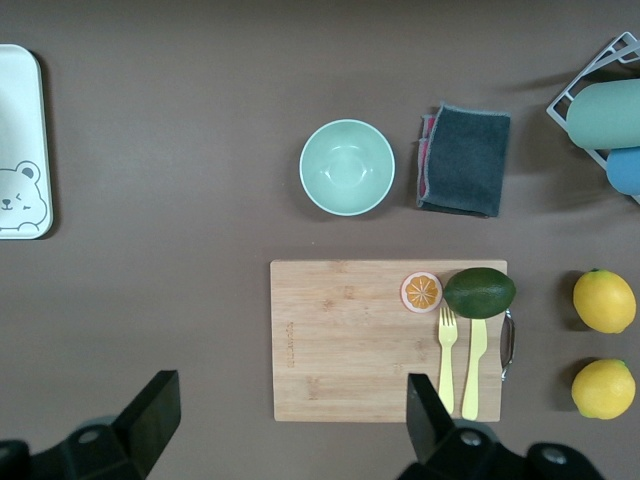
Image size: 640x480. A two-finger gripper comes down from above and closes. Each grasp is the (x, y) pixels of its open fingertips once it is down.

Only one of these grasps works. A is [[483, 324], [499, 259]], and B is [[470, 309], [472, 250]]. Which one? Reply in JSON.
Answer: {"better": "A", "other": "finger_hits_object"}

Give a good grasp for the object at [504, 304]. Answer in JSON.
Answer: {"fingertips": [[474, 260], [480, 321]]}

